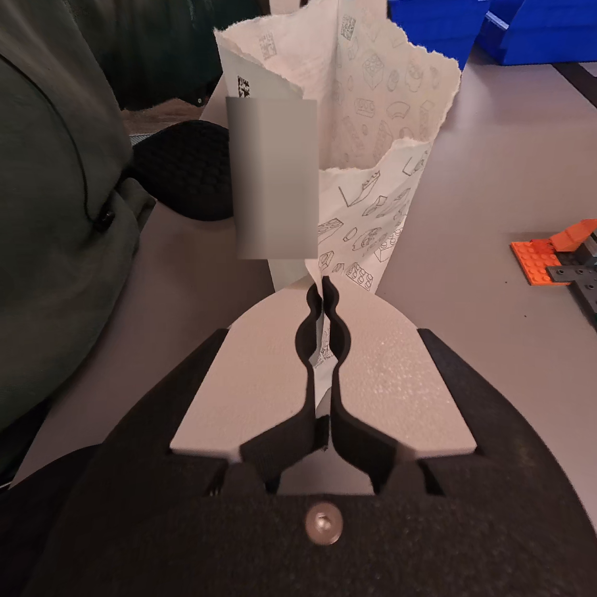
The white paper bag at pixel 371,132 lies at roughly 16.3 centimeters from the camera.
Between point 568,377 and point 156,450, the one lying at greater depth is point 568,377.
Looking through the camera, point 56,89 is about 22.3 centimeters away.
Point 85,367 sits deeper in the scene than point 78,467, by 5.5 centimeters.
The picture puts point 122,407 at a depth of 21.9 centimeters.
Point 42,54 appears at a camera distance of 22.9 centimeters.
